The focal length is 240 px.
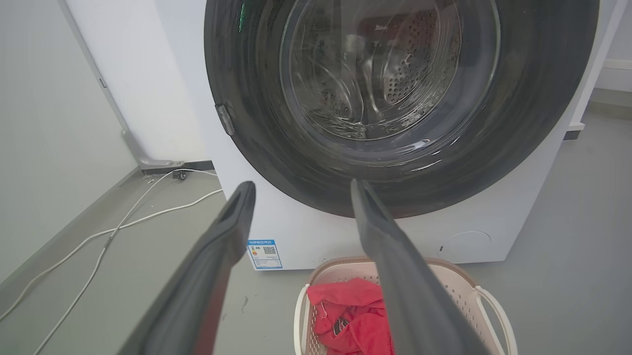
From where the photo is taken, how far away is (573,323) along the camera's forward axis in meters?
0.451

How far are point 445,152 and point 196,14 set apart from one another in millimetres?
416

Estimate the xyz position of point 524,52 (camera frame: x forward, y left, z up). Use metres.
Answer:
(0.298, -0.267, 0.151)

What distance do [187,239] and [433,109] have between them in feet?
2.659

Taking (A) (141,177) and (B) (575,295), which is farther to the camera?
(A) (141,177)

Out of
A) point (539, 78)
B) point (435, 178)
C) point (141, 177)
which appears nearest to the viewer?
point (539, 78)

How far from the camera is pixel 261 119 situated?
0.367 meters

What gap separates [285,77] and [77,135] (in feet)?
3.154

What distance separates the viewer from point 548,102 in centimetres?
31.2

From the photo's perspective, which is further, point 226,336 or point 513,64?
point 226,336

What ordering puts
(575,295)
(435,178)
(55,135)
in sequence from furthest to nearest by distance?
(55,135)
(575,295)
(435,178)

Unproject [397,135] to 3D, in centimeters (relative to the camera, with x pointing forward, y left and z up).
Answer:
(44.7, -15.1, 6.4)

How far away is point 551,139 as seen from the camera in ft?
1.266

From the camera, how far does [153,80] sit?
949 mm

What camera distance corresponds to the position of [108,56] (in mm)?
903

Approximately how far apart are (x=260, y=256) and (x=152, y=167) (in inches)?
34.60

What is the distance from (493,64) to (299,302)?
1.503ft

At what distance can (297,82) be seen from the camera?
38.3 cm

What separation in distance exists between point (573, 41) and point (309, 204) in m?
0.423

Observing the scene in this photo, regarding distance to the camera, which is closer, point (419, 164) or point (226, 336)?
point (419, 164)

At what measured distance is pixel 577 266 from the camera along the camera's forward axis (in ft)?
1.798

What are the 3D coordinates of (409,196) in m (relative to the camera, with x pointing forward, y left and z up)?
(0.409, -0.158, -0.045)

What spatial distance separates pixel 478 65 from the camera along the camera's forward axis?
1.159 feet
